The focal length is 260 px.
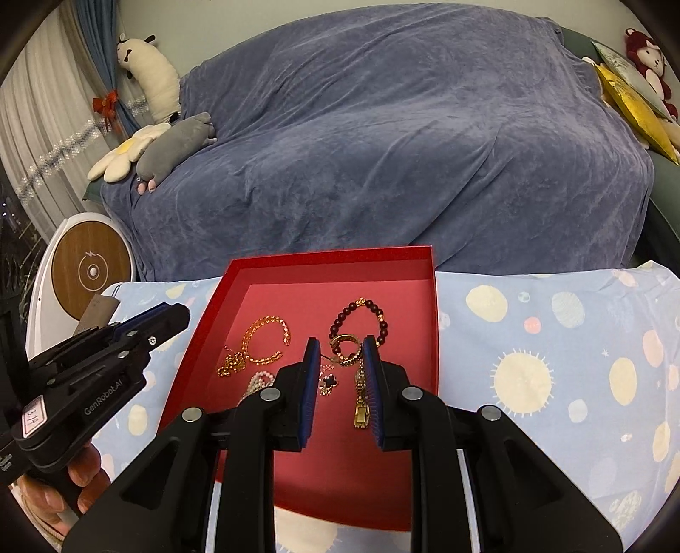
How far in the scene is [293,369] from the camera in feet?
0.307

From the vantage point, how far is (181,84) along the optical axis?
3.453 ft

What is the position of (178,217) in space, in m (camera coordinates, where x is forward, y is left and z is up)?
(0.837, 0.611, 0.224)

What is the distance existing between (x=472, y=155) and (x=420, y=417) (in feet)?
2.166

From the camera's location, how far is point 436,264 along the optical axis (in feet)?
2.281

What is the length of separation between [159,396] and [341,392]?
242 mm

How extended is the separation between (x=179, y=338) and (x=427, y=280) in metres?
0.333

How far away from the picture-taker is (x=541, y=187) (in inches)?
20.17

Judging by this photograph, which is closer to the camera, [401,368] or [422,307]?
[401,368]

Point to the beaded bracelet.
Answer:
(361, 319)

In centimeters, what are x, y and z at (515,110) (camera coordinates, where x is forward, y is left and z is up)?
(55.8, -55.2, 51.9)

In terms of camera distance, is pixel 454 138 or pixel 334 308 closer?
pixel 334 308

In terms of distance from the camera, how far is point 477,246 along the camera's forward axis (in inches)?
25.34

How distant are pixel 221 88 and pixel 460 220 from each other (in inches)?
52.13

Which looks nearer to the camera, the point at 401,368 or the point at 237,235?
the point at 401,368

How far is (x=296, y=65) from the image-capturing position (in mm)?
803

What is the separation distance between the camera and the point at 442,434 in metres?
0.057

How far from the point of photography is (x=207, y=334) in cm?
26.6
